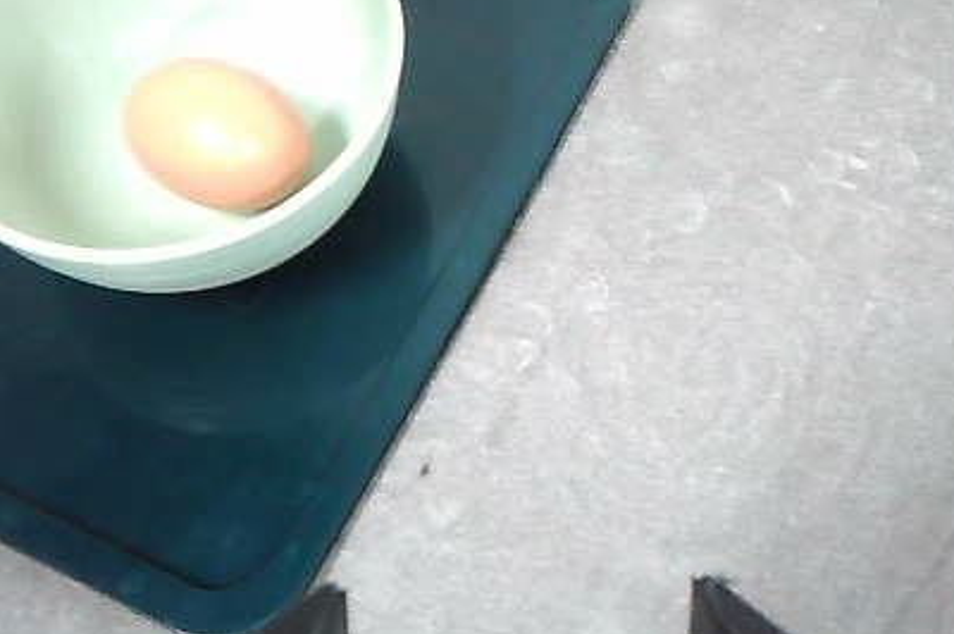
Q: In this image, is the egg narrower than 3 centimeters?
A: no
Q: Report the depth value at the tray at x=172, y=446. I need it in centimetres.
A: Maybe 30.7 centimeters.
